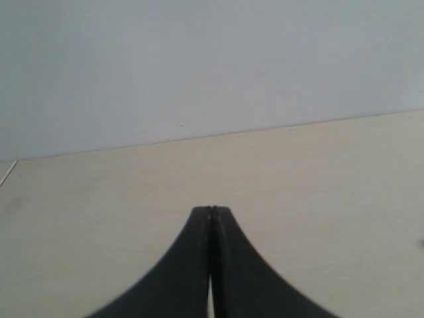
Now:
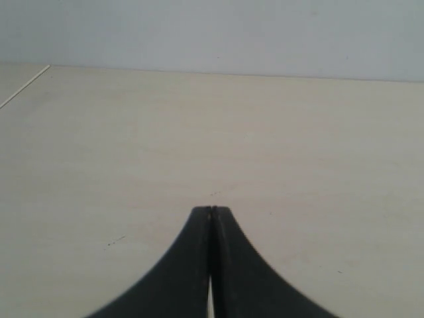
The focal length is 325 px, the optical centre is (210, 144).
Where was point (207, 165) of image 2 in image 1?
hidden
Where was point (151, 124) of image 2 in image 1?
[125, 218]
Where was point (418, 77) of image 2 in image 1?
[369, 112]
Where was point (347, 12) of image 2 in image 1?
[292, 70]
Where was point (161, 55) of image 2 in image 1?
[125, 134]
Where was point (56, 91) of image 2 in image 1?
[26, 194]
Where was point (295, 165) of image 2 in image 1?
[269, 241]
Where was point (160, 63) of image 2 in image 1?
[126, 140]
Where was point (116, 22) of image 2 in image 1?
[75, 113]
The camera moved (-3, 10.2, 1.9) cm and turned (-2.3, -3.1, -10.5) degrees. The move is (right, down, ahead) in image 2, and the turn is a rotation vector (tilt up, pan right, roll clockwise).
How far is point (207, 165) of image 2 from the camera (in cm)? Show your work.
Same point in image 1: hidden, so can't triangulate
Depth by eye ≈ 42.5 cm
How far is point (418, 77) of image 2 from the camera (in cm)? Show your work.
Same point in image 1: (369, 112)
Lens distortion: small
With the camera's turn undone = (369, 112) rotated by (2.3, 3.1, 10.5) degrees = (396, 130)
Disparity in y = 130 - 77 = 53 px
Pixels from centre = 130 - 144 = -14 px
Depth = (focal length · move down - pixels from centre · move ahead) / disparity = (325 · 10.2 - (-14) · 1.9) / 53 = (3315 - (-26.6)) / 53 = 3341.6 / 53 = 63.0 cm
